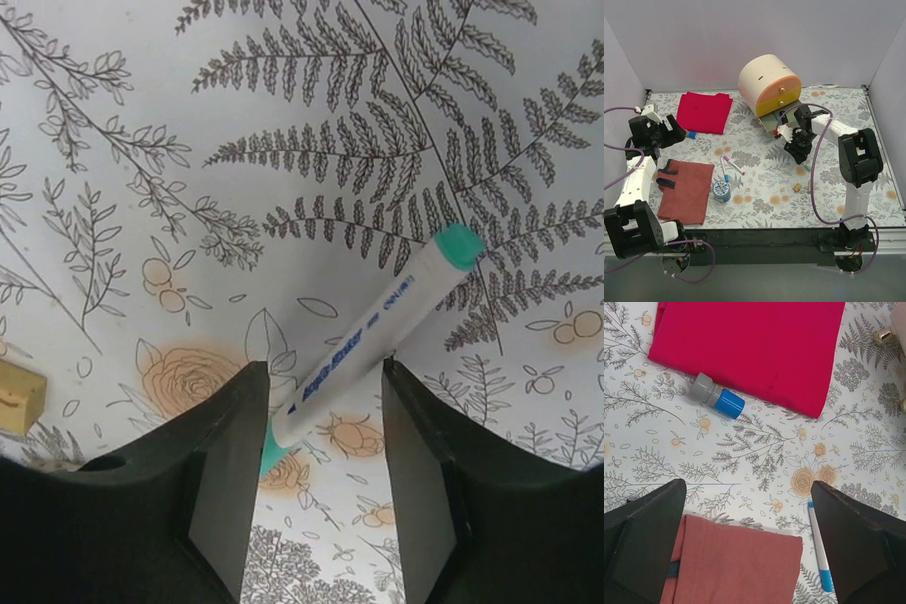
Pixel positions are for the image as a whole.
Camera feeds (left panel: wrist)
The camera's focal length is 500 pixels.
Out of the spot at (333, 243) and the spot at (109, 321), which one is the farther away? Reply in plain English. Seen from the camera, of the spot at (333, 243) and the spot at (109, 321) the further one is the spot at (109, 321).
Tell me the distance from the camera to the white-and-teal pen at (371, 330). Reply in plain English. The camera is separated from the white-and-teal pen at (371, 330) by 14.2 cm.
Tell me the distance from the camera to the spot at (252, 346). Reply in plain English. The depth at the spot at (252, 346) is 15.9 cm.
